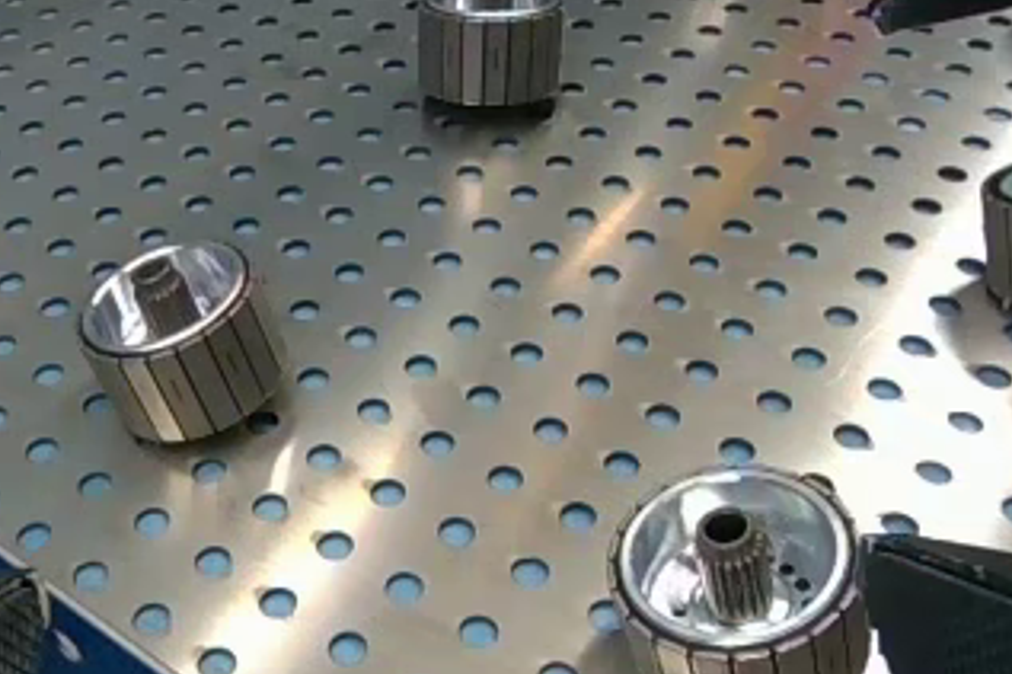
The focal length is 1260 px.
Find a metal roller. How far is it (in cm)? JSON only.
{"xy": [180, 324], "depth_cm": 25.3}
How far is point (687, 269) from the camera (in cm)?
27.7
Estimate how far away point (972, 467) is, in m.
0.23
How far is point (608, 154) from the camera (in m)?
0.31
